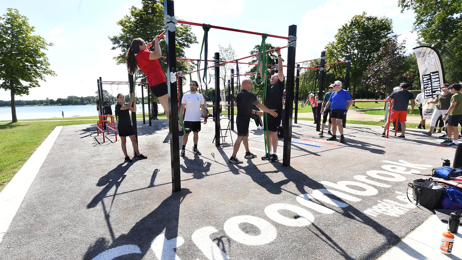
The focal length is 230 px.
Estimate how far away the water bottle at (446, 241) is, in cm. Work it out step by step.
Opposite edges: (449, 231), (444, 253)
True size ~ 19.5 cm
Size in pixels = sqrt((449 - 444)**2 + (253 - 231)**2) = 23 px
Distance = focal length * true size / size in pixels = 230 * 19.5 / 23 = 195.0 cm
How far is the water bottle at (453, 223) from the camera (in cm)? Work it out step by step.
Opposite edges: (455, 211), (452, 232)
True size ~ 20.2 cm
Size in pixels = sqrt((455 - 452)**2 + (232 - 211)**2) = 21 px
Distance = focal length * true size / size in pixels = 230 * 20.2 / 21 = 221.2 cm
